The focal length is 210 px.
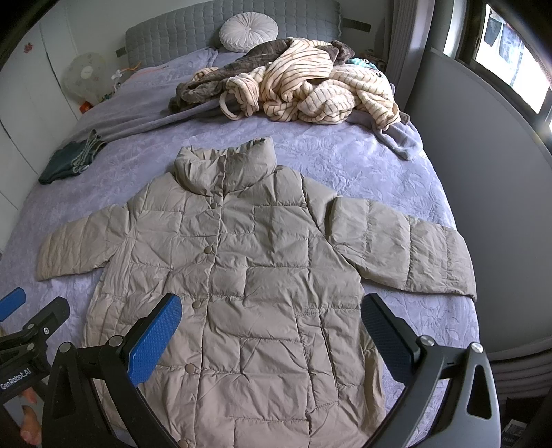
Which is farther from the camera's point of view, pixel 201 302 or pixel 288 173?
pixel 288 173

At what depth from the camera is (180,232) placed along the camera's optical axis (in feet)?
1.274

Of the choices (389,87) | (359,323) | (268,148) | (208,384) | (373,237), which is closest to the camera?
(208,384)

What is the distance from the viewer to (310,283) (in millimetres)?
313

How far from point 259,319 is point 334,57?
77.0cm

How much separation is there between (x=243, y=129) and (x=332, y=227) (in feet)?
1.373

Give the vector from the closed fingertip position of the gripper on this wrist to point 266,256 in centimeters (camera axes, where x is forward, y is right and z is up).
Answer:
(21.9, -0.9, 0.0)

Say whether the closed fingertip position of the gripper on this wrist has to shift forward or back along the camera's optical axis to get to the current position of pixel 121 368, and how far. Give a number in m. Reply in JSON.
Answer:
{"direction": "back", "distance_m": 0.080}

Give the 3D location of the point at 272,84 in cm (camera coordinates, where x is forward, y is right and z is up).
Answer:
(49.7, 0.4, 42.7)

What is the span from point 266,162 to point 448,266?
429mm

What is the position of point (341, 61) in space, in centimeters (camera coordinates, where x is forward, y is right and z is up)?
(52.3, 24.3, 60.1)

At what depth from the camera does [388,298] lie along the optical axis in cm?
31.7

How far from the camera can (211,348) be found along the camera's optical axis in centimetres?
25.9

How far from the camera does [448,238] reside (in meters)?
0.336

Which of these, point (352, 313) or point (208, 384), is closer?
point (208, 384)

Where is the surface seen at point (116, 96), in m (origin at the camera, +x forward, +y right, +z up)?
(0.828, -0.948, 0.847)

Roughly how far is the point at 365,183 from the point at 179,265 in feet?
1.378

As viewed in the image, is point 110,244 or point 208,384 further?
point 110,244

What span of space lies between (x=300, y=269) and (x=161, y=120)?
66.7 cm

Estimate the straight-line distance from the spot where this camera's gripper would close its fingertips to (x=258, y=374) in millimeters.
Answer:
194

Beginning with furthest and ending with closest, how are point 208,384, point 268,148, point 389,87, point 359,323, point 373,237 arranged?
point 389,87 > point 268,148 > point 373,237 > point 359,323 > point 208,384

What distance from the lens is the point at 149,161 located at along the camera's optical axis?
20.44 inches

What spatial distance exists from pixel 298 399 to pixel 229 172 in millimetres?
418

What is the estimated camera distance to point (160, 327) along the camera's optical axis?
8.6cm

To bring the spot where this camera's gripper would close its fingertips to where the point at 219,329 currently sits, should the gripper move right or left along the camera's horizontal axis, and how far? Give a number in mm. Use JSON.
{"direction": "left", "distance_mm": 75}

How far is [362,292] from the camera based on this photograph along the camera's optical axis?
31.0 centimetres

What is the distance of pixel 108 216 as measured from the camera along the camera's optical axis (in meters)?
0.400
